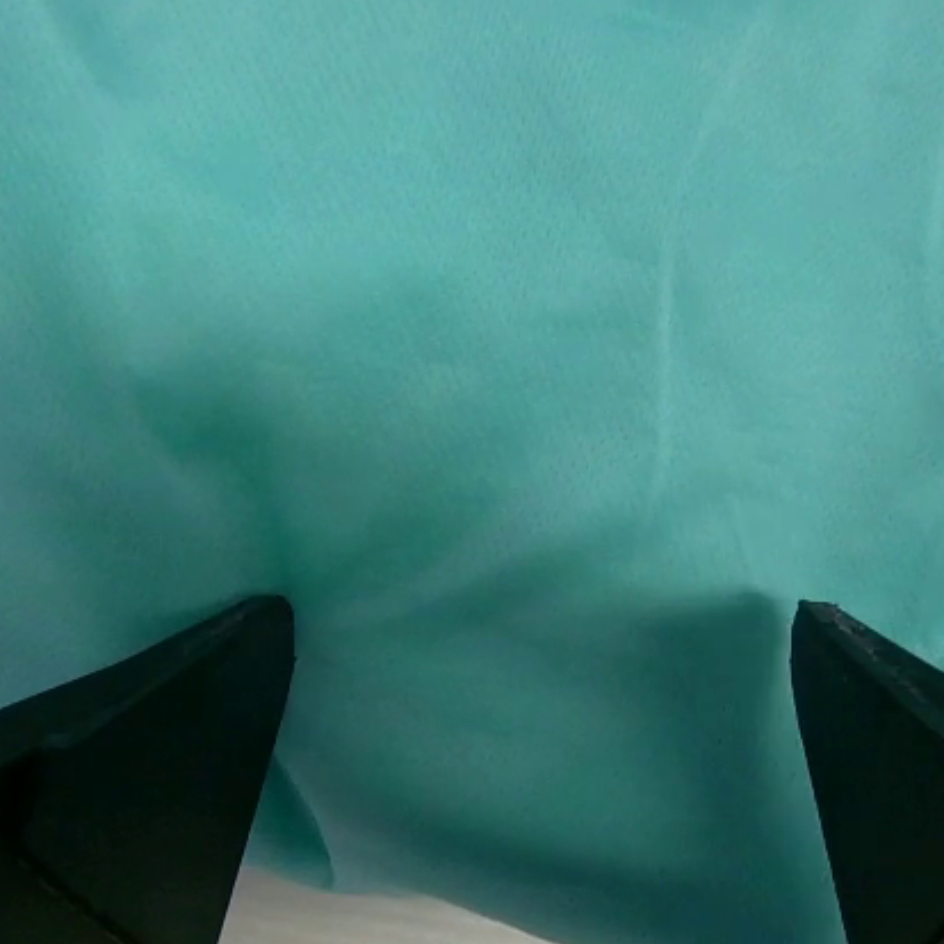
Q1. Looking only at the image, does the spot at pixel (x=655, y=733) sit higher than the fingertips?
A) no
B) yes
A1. A)

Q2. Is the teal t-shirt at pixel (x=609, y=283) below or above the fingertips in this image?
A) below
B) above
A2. B)

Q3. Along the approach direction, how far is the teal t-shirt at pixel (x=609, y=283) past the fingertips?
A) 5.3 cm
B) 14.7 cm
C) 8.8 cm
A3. A)

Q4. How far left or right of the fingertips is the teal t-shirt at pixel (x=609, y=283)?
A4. right by 1.2 cm

